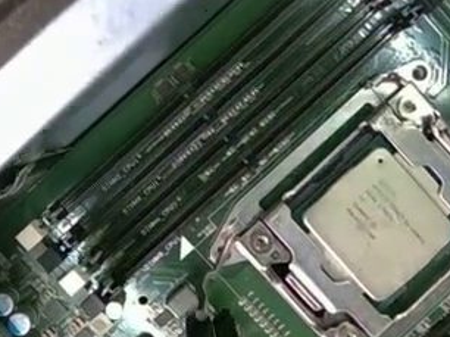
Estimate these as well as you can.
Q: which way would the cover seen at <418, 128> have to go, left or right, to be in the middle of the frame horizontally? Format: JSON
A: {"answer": "left"}
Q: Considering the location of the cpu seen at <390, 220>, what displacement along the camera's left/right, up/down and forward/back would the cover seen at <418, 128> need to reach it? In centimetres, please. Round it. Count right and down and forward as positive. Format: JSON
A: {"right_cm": -1, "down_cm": 3, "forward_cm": 0}
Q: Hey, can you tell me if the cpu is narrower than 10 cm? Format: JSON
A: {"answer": true}
